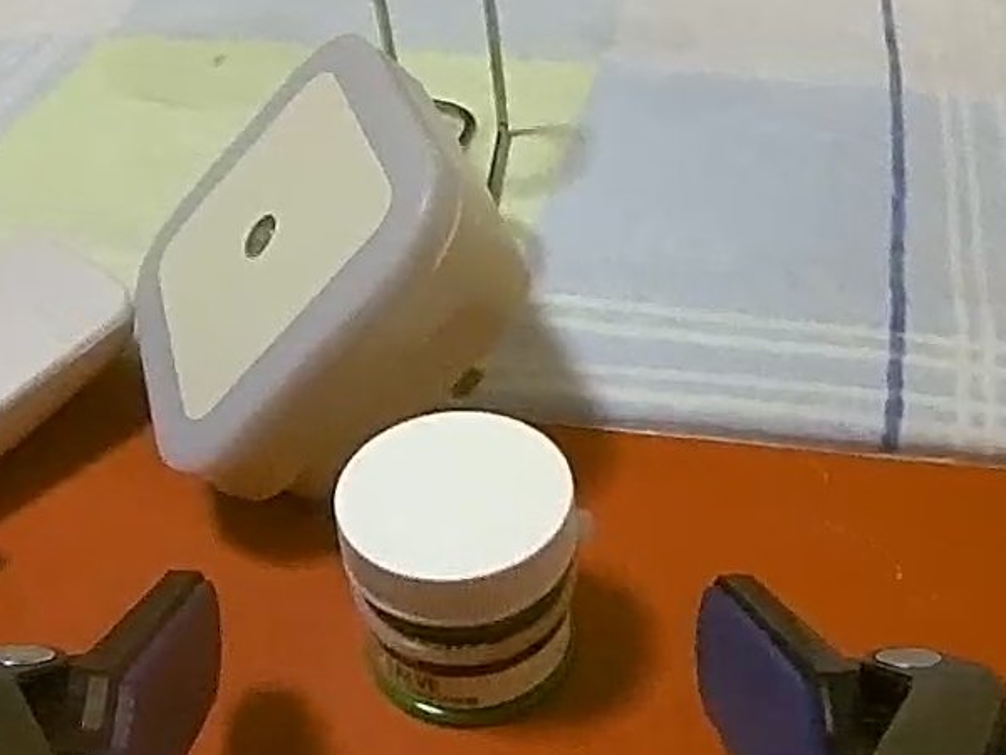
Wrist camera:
(1) how wide the small white-lidded jar @ (455, 512) is? Round it. Say it as you would aloud.
Solution: three centimetres
(2) depth from camera for the small white-lidded jar @ (455, 512)
Round it. Say it as you would aloud.
Solution: sixteen centimetres
